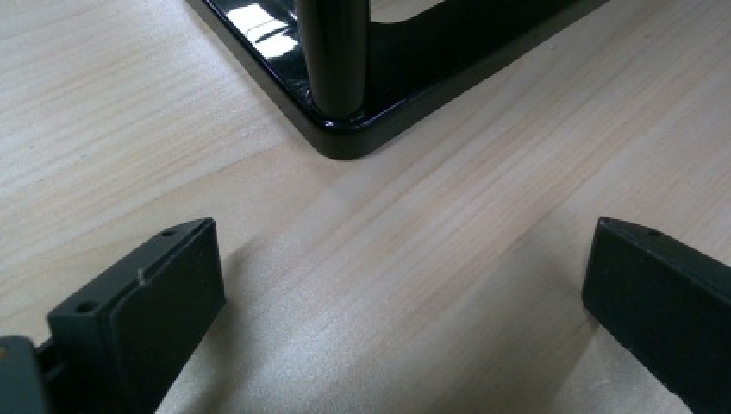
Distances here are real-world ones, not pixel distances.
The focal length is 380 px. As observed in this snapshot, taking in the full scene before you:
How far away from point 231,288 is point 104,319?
1.77 inches

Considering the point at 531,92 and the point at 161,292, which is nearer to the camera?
the point at 161,292

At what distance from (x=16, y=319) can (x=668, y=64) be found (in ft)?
0.713

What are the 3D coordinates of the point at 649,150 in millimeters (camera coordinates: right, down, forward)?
(90, -18, 118)

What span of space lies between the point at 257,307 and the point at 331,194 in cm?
3.7

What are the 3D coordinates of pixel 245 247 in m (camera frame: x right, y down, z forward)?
(-0.033, 0.011, 0.103)

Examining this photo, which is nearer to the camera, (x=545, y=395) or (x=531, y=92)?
(x=545, y=395)

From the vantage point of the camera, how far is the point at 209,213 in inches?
4.23

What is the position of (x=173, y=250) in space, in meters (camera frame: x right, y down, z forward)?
(-0.036, 0.008, 0.070)

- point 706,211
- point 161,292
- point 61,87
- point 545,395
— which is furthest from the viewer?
point 61,87

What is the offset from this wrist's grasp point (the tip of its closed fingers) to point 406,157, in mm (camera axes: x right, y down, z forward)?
(3, -23, 2)

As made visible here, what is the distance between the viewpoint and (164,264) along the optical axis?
0.066 metres

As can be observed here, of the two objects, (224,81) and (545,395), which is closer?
(545,395)

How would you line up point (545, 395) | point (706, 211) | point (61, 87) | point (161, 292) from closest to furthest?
1. point (161, 292)
2. point (545, 395)
3. point (706, 211)
4. point (61, 87)

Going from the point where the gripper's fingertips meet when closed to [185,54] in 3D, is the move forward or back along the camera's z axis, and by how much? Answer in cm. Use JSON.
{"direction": "forward", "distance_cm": 2.2}

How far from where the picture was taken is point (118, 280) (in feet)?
0.197

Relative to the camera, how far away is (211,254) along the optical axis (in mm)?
81

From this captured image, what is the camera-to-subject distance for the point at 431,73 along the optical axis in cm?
11.5

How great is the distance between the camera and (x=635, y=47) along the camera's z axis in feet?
0.454

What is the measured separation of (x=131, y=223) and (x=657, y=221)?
0.493ft

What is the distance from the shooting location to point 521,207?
0.355 feet

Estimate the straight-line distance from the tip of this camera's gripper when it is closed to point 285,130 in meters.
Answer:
0.048

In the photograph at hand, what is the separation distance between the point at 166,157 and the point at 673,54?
181mm

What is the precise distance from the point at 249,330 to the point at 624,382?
9.1 centimetres

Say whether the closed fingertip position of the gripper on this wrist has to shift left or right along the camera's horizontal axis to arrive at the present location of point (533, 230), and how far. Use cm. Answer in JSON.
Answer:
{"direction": "right", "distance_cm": 3.8}

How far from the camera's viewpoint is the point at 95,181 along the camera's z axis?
0.112 meters

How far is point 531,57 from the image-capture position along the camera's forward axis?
0.444 feet
